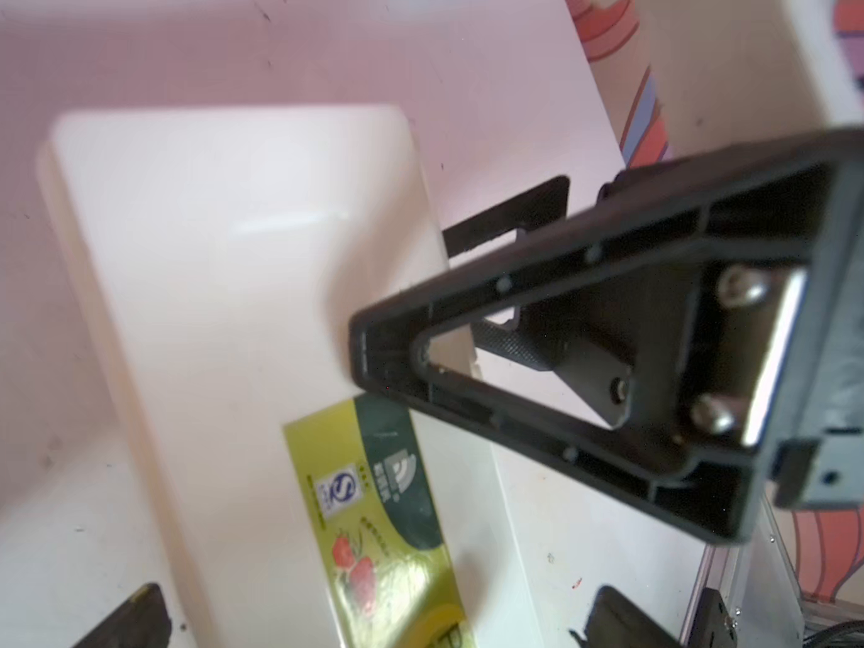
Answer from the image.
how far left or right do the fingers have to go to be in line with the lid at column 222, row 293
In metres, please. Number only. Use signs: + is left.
0.028

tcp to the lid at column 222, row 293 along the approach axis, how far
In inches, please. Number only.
0.6

